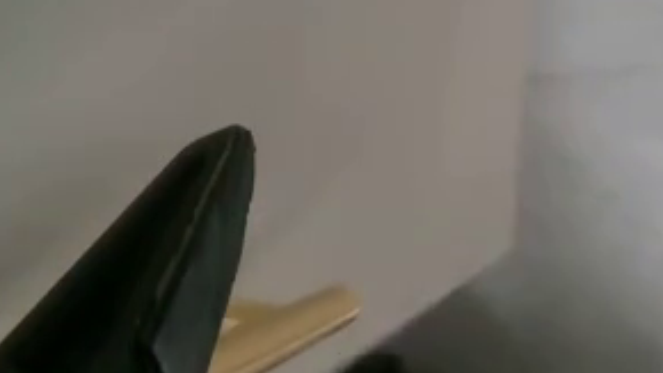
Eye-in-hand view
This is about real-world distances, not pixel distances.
Question: Tell me the distance between the point at [597, 88] and the point at [588, 5].
Answer: Looks like 84 millimetres.

Question: What's the distance from my viewpoint to the point at [531, 193]?
Answer: The camera is 752 millimetres from the point at [531, 193].

Question: How far away from the viewer does the point at [657, 110] sit?
Answer: Close to 710 millimetres.

Question: Between the point at [634, 296] and the point at [531, 193], how far is it?
Answer: My estimate is 148 millimetres.

